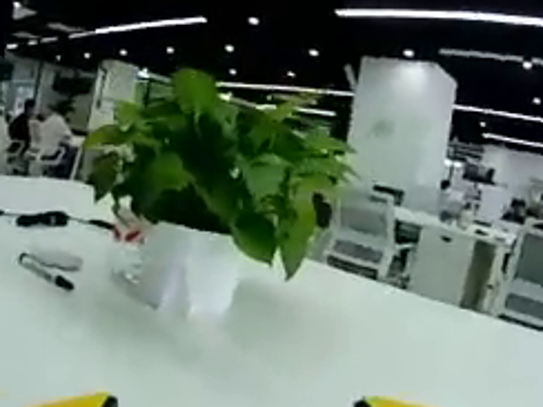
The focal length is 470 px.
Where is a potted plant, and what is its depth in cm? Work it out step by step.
Position in the image: (221, 176)
Edges: (174, 74), (265, 262)
Size in the image = √((265 - 174)² + (262 - 74)²) = 209 px
True size ≈ 26.4 cm
Distance from the camera = focal length · true size / size in the image = 470 · 26.4 / 209 = 59.4 cm
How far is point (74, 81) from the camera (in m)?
5.115
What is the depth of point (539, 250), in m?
2.089
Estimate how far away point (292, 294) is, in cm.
83.4
